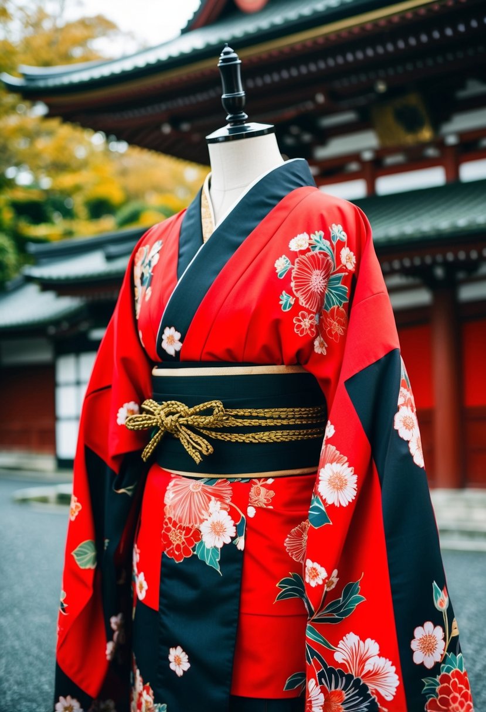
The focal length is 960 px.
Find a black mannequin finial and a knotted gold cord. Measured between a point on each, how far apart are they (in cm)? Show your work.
Black mannequin finial: pixel (234, 102), depth ≈ 163.8 cm
Knotted gold cord: pixel (221, 418), depth ≈ 153.8 cm
Gap across the image ≈ 53.2 cm
Depth gap = 163.8 − 153.8 = 10.0 cm
Straight-line distance = √(gap across the image² + depth gap²) = √(53.2² + 10.0²) = 54.1 cm
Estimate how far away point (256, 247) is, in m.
1.557
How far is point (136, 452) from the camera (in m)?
1.719
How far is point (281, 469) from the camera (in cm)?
154.2
